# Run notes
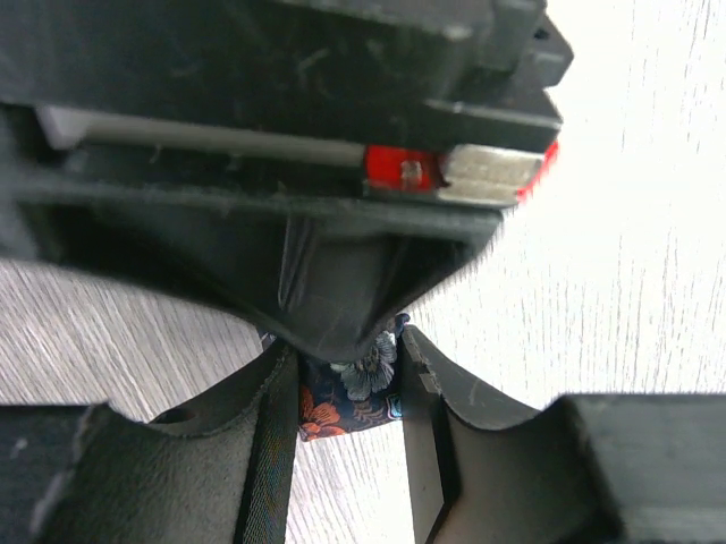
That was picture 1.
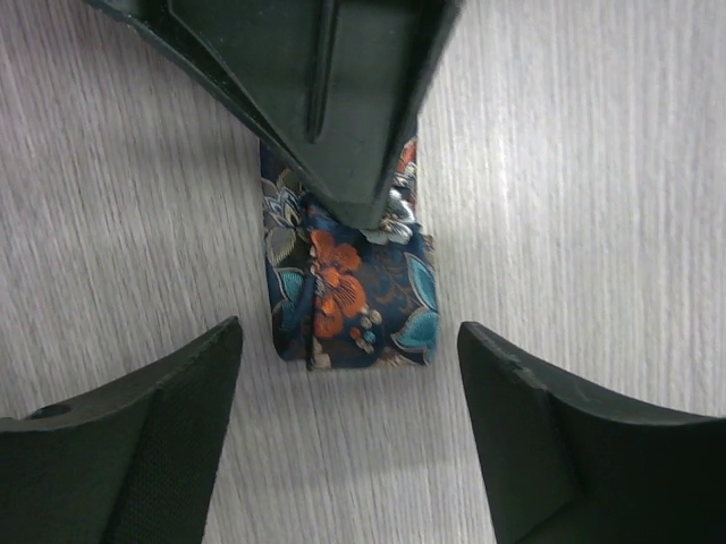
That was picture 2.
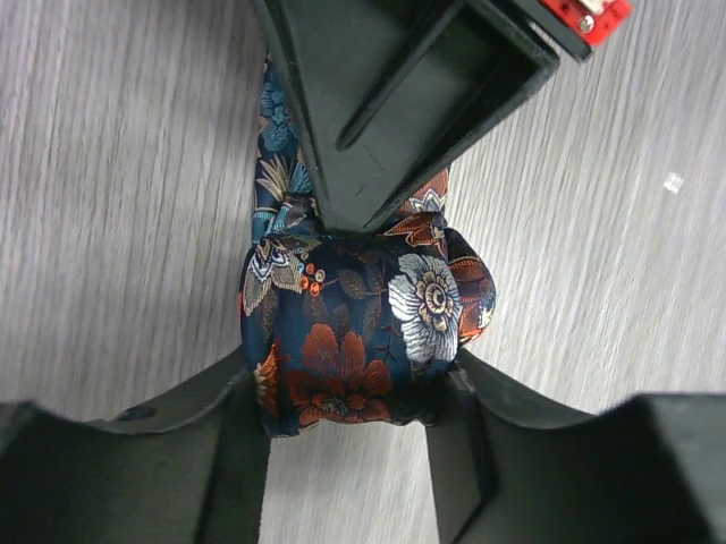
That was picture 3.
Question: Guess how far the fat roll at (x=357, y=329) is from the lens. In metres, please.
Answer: about 0.105 m

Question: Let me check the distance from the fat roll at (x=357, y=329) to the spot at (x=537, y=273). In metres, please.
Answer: about 0.105 m

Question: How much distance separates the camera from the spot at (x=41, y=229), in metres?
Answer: about 0.134 m

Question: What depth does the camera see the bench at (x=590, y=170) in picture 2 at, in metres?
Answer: about 0.158 m

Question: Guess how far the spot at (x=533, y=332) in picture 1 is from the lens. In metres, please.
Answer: about 0.174 m

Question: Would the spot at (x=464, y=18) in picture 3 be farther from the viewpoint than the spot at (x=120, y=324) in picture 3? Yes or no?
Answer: no

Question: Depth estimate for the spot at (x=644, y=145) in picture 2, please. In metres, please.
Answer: about 0.157 m

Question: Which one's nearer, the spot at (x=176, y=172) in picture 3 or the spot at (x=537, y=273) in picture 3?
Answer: the spot at (x=176, y=172) in picture 3

